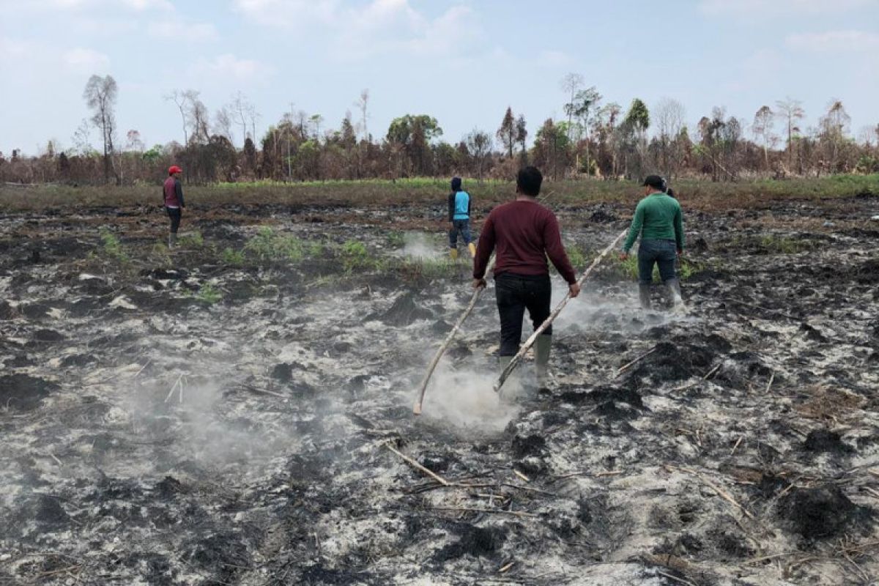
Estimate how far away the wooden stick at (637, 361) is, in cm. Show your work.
Edges: (612, 377), (655, 347)
Actual size ≈ 46.6 cm
Apparent size = √((655 - 612)² + (377 - 347)²) = 52 px
Focal length ≈ 690 px
Distance from the camera = focal length · actual size / apparent size = 690 · 46.6 / 52 = 618.3 cm
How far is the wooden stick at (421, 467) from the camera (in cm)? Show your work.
Edges: (383, 443), (449, 486)
Actual size ≈ 46.8 cm
Apparent size = √((449 - 383)² + (486 - 443)²) = 79 px
Distance from the camera = focal length · actual size / apparent size = 690 · 46.8 / 79 = 408.8 cm
